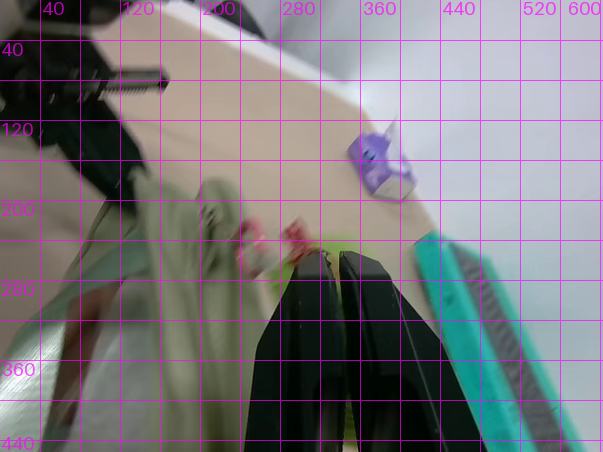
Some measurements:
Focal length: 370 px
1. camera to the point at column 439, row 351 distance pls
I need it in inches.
About 2.6 inches
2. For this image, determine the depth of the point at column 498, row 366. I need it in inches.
About 18.5 inches
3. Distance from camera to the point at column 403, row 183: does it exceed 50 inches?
No
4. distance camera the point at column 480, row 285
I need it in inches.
About 23.0 inches
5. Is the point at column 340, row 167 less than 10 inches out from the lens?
No
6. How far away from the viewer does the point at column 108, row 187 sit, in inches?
About 7.4 inches
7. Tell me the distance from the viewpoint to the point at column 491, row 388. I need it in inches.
About 17.4 inches
